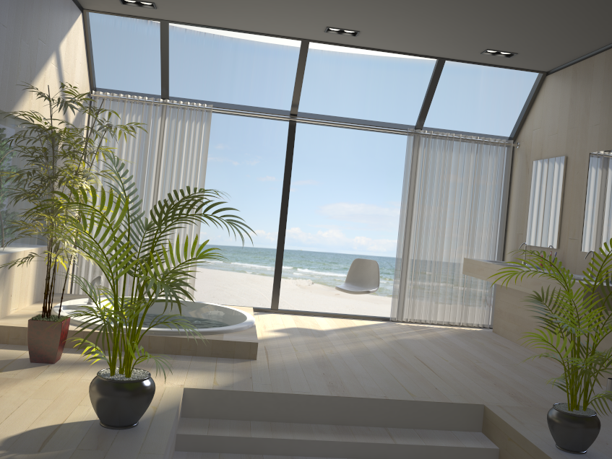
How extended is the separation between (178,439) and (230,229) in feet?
44.4

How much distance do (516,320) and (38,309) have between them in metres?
4.37

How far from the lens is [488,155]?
689 cm

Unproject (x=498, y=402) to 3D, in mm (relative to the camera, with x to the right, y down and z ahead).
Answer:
(1226, 1098, 4058)

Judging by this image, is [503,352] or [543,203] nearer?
[503,352]

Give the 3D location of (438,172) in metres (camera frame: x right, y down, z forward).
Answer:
(1.43, -0.62, 6.86)

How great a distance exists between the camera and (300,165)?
17086mm

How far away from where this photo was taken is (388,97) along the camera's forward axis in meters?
17.0

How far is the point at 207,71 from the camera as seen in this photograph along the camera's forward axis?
16.6 m

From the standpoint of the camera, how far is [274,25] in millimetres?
5762

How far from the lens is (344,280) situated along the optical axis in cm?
1717

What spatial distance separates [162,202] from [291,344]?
2206 mm

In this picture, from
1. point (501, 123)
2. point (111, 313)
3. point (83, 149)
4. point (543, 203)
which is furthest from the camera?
point (501, 123)

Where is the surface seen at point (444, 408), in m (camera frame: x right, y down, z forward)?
(0.85, 1.10, 3.94)

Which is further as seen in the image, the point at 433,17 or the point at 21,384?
the point at 433,17

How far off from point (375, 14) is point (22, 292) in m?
3.56

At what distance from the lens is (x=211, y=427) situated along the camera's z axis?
3649 mm

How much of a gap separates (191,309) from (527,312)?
3.20m

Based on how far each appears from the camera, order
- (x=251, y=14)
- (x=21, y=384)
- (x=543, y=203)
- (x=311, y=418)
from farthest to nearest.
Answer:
1. (x=543, y=203)
2. (x=251, y=14)
3. (x=311, y=418)
4. (x=21, y=384)

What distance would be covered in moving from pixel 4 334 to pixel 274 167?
12.9 metres

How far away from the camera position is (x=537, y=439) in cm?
338

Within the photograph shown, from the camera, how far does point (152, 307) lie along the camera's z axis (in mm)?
6035

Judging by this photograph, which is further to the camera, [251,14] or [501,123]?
[501,123]
